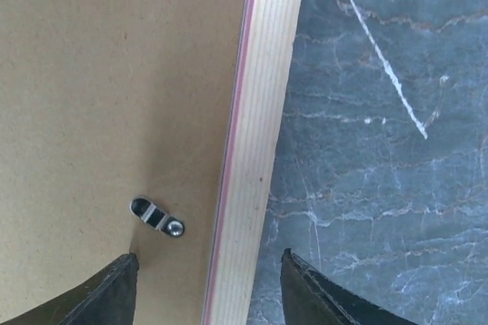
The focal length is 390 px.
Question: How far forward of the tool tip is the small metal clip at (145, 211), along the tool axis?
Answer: 1.8 centimetres forward.

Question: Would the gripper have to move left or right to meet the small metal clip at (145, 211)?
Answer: Left for the small metal clip at (145, 211).

